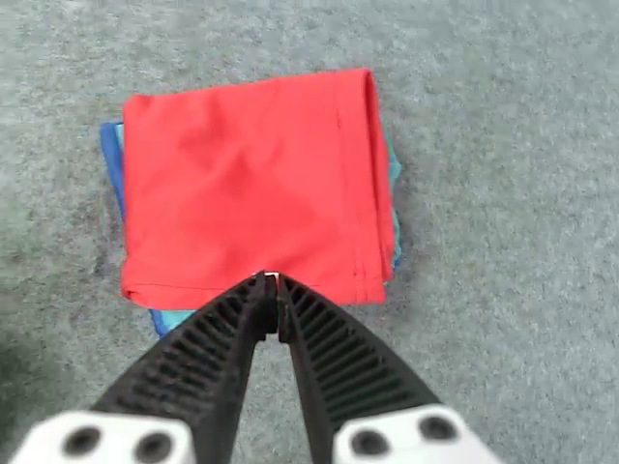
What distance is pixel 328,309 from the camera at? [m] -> 0.115 m
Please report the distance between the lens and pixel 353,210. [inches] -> 10.7 in
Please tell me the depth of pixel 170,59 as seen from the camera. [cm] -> 32.8 cm
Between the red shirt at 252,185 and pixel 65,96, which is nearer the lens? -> The red shirt at 252,185
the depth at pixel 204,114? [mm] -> 277 mm
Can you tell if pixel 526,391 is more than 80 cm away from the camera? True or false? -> False
